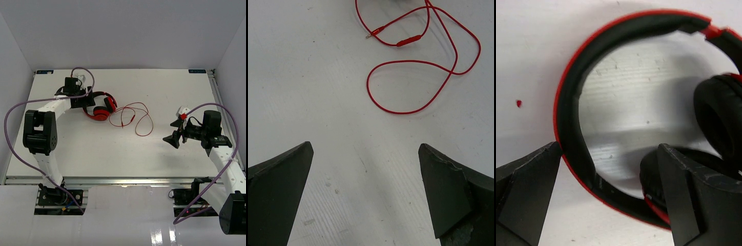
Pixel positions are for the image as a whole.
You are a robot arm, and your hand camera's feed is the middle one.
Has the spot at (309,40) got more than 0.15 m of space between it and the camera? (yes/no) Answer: yes
